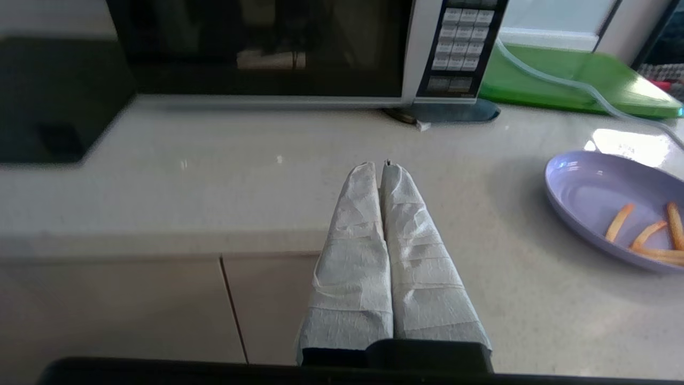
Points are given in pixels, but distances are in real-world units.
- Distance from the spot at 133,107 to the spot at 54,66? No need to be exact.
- Approximately 24 cm.
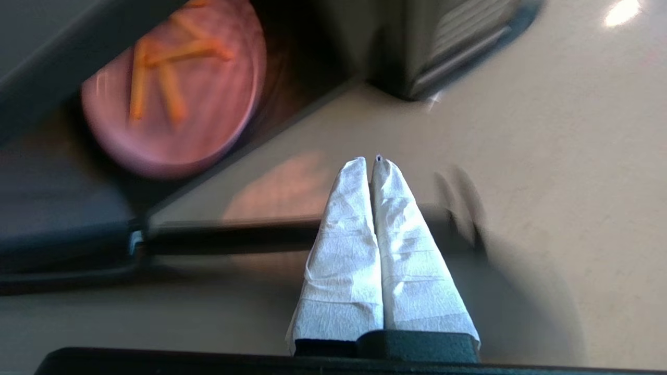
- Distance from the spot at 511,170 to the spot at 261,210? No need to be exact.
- Approximately 29 cm.
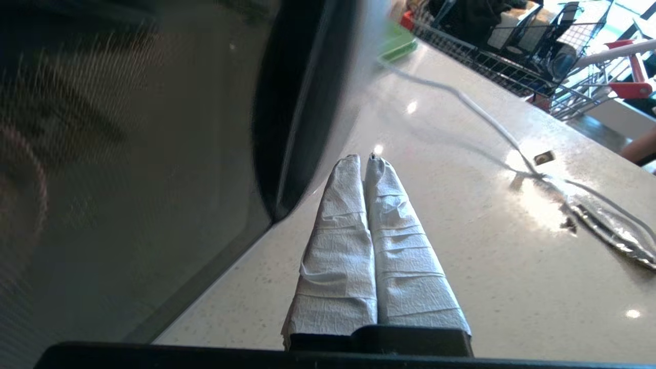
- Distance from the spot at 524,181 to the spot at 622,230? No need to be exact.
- Approximately 15 cm.
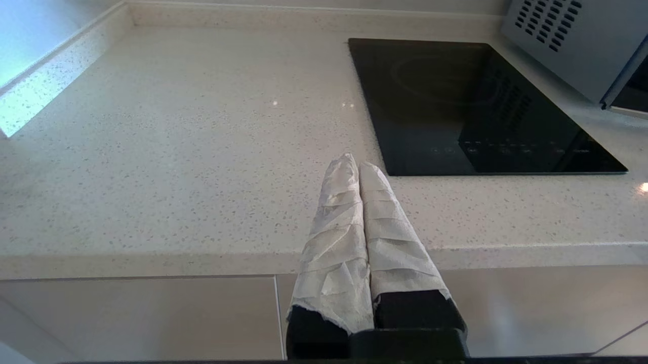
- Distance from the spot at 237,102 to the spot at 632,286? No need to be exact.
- Approximately 54 cm.
